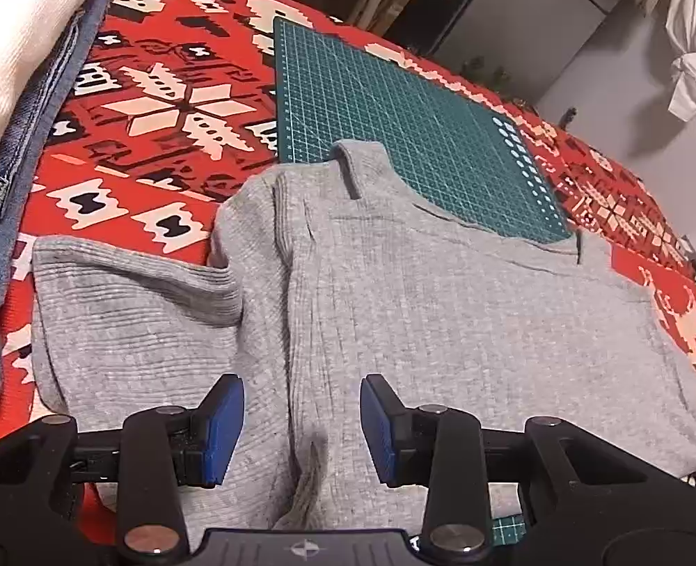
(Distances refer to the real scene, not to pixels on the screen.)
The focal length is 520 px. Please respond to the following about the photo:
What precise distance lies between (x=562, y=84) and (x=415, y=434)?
2049mm

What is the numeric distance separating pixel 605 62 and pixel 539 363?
5.801ft

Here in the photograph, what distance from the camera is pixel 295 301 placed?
22.8 centimetres

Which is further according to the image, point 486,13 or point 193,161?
point 486,13

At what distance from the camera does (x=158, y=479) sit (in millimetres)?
73

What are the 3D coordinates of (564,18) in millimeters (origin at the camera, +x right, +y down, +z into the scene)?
(773, -907, 1527)

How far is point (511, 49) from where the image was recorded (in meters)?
1.630

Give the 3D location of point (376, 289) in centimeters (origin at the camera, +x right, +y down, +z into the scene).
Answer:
(1.4, 0.3, 26.4)

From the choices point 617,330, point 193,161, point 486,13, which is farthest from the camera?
point 486,13

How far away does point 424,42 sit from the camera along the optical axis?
1.632 m

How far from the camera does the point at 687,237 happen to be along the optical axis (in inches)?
50.92

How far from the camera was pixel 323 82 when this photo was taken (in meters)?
0.384

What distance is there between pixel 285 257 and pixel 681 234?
1489 millimetres

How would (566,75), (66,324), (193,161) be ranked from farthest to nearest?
(566,75), (193,161), (66,324)

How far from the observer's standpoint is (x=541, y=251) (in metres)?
0.369

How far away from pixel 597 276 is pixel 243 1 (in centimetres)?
39.1

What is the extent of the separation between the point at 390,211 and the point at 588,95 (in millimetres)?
1762

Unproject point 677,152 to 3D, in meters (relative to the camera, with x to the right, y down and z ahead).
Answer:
(1.034, -0.391, 1.339)

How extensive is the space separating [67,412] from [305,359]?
0.099m

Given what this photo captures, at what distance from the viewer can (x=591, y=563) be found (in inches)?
2.12

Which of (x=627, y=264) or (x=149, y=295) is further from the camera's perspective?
(x=627, y=264)

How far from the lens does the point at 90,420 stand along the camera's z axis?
0.154 m
